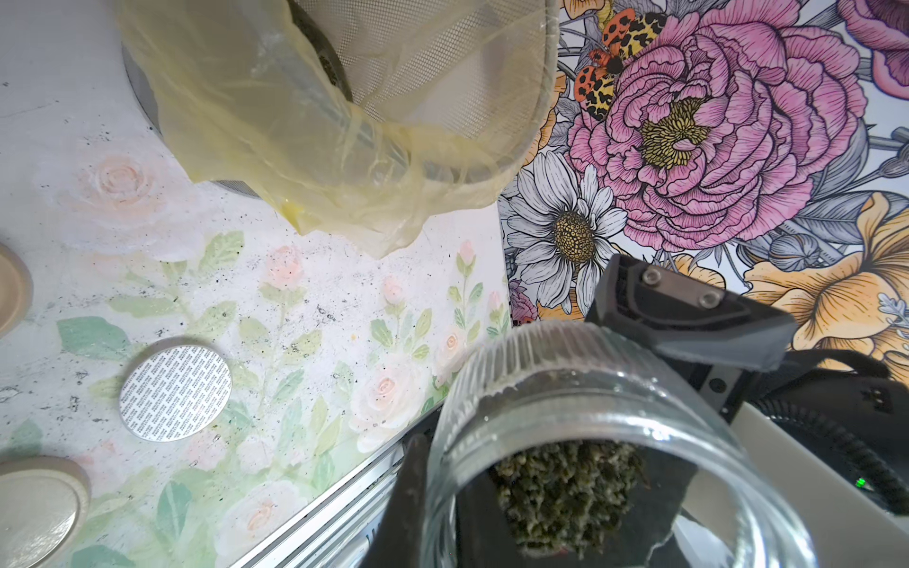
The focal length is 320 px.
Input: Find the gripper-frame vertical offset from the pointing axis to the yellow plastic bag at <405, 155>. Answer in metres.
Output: 0.069 metres up
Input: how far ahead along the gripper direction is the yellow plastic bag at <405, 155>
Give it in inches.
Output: 3.2 inches
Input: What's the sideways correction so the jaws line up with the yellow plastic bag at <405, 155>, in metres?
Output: 0.017 metres to the left
